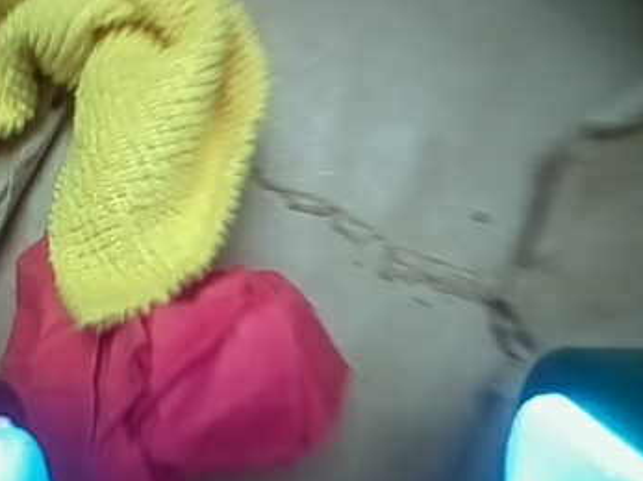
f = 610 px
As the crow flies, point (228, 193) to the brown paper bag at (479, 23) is 8 cm.
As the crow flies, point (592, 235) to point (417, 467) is 6 cm.
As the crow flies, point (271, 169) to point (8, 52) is 6 cm.
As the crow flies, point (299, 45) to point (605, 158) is 7 cm.
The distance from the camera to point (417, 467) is 13 cm.
